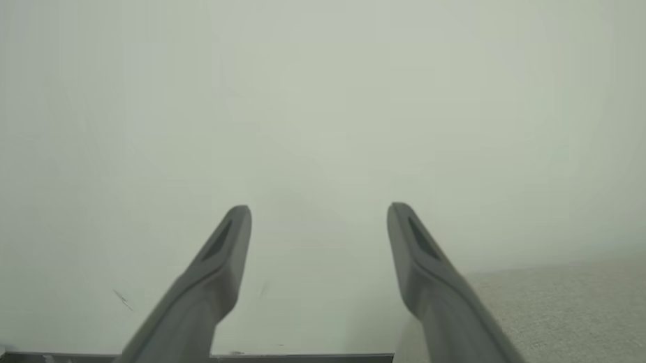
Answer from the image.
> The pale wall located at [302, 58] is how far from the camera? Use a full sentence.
The camera sees the pale wall located at [302, 58] at a depth of 49.9cm.
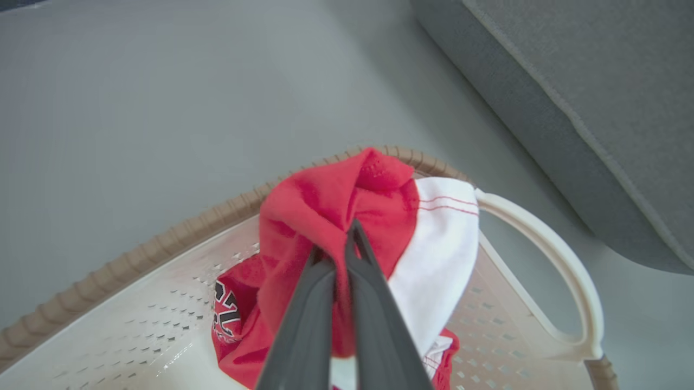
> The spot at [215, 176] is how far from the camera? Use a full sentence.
The camera sees the spot at [215, 176] at a depth of 31.1cm.
